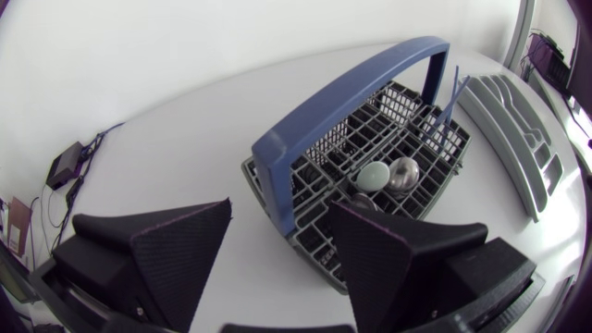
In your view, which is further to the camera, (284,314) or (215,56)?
(215,56)

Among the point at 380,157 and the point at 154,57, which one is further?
the point at 154,57

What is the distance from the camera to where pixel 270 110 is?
0.416 meters

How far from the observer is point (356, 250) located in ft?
0.241

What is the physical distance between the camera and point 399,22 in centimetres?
50.1

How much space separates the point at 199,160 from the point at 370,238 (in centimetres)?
36.0

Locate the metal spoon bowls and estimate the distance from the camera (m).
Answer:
(404,174), 0.149 m

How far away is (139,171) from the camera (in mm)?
376

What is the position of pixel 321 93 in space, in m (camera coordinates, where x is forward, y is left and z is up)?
(0.096, -0.016, 0.027)

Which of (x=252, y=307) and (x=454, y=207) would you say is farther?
(x=454, y=207)

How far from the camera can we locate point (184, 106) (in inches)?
19.02

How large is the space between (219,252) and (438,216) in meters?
0.319

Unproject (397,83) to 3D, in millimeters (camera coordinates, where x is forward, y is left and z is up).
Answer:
(229, -139, 85)

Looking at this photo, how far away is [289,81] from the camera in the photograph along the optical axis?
469mm

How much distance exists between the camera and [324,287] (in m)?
0.215

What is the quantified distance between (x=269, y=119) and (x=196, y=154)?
157mm

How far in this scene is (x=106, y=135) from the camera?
1.634ft

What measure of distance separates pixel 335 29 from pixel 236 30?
26.5 centimetres
